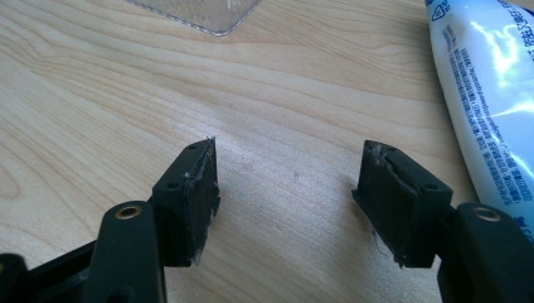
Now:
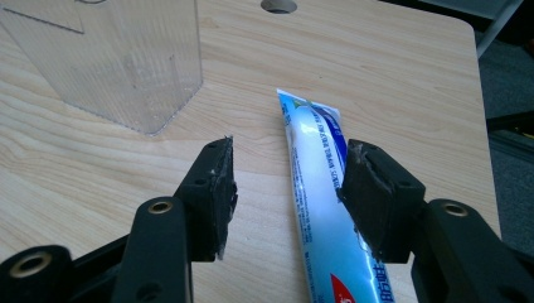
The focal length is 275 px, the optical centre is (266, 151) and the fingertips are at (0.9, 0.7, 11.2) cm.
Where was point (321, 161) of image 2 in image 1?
[525, 67]
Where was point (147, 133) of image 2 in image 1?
[214, 32]
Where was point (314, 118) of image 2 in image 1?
[500, 4]
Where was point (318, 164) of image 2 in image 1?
[516, 72]
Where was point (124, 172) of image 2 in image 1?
[183, 80]
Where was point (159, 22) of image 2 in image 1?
out of view
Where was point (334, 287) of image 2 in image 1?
out of view
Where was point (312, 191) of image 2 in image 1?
[510, 117]
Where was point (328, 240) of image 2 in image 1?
out of view
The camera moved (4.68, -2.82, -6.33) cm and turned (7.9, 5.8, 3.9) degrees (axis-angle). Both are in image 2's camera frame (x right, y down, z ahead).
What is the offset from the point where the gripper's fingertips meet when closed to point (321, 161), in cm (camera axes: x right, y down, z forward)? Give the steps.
Match in image 1: (525, 67)
Lens distortion: small
With the camera's turn undone = (525, 67) rotated by (-7.9, -5.8, -3.9) degrees = (465, 98)
Parallax in x = 465 - 321 = 144 px
Pixels from centre = 465 - 266 = 199 px
Depth = (focal length * move right - pixels from centre * move ahead) / parallax = (275 * 4.68 - 199 * (-6.33)) / 144 = (1287 - (-1259.67)) / 144 = 2546.67 / 144 = 17.7 cm
Right of the camera = (x - centre x) * depth / focal length = (321 - 266) * 17.7 / 275 = 3.5 cm
Down from the camera = (y - centre y) * depth / focal length = (161 - 151) * 17.7 / 275 = 0.6 cm
From the fingertips = (right, down, depth) - fingertips = (3.5, 0.6, 17.7) - (0.9, 0.7, 11.2) = (2.6, -0.1, 6.5) cm
Would the fingertips close on that exact spot? no
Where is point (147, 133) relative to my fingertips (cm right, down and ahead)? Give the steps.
Match in image 1: (214, 32)
Lens distortion: small
With the camera's turn undone = (214, 32) rotated by (-7.9, -5.8, -3.9) degrees = (181, 77)
Parallax in y = 77 - 133 = -56 px
Pixels from centre = 77 - 151 = -74 px
Depth = (focal length * move down - pixels from centre * move ahead) / parallax = (275 * (-2.82) - (-74) * (-6.33)) / (-56) = (-775.5 - 468.42) / (-56) = -1243.92 / (-56) = 22.2 cm
Right of the camera = (x - centre x) * depth / focal length = (147 - 266) * 22.2 / 275 = -9.6 cm
Down from the camera = (y - centre y) * depth / focal length = (133 - 151) * 22.2 / 275 = -1.5 cm
From the fingertips = (right, down, depth) - fingertips = (-9.6, -1.5, 22.2) - (0.9, 0.7, 11.2) = (-10.5, -2.2, 11.0) cm
Would the fingertips close on that exact spot? no
